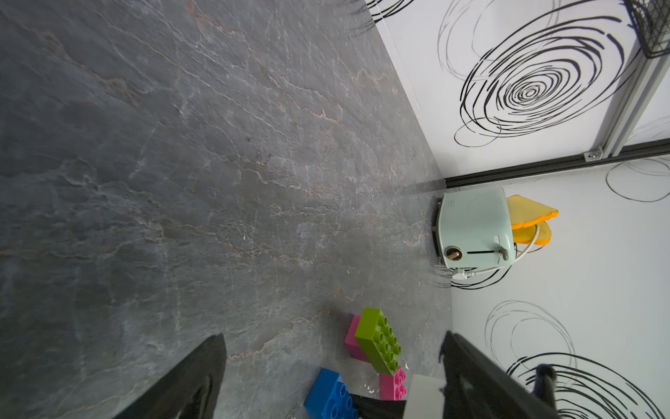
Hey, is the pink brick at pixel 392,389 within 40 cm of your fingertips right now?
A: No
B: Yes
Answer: B
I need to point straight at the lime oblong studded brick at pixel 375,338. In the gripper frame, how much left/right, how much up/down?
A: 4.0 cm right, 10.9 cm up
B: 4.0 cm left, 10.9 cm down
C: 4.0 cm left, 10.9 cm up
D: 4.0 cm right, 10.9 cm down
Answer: D
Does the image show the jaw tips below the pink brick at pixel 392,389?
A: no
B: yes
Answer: A
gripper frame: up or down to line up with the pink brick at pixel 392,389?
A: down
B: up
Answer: A
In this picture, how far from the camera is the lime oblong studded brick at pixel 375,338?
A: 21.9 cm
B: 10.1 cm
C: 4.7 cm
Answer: A
